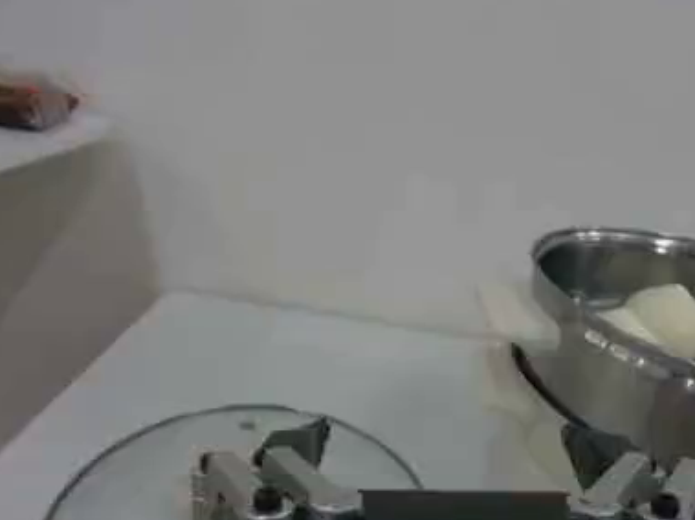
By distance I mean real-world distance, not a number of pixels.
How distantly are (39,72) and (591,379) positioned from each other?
25.16 inches

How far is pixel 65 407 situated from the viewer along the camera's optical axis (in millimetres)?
585

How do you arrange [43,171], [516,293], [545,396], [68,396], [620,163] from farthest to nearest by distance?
[43,171], [620,163], [68,396], [516,293], [545,396]

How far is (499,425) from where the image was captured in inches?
23.80

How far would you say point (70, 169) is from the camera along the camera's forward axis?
0.797m

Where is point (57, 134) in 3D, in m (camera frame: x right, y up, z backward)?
(-0.293, 0.127, -0.662)

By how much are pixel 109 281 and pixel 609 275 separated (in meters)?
0.642

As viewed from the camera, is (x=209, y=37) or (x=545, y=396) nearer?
(x=545, y=396)

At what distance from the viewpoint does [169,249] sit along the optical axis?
0.813 m

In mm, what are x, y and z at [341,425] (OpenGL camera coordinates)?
(-4, -160, -580)

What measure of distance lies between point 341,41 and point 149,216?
331 mm

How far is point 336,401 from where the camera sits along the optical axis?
2.041 feet

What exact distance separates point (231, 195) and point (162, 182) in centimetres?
8.8

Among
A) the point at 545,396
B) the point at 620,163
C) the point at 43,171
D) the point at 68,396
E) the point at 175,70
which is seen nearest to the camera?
the point at 545,396

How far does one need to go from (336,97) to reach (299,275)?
229mm

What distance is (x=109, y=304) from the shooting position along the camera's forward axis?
0.864 m

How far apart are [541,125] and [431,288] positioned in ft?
0.781

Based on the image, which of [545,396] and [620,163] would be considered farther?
[620,163]

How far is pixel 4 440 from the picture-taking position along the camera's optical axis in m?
0.993

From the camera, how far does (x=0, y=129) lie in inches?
25.22

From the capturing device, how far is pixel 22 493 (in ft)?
1.588

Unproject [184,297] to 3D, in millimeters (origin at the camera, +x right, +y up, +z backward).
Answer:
(-208, -50, -814)

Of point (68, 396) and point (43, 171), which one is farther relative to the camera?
point (43, 171)
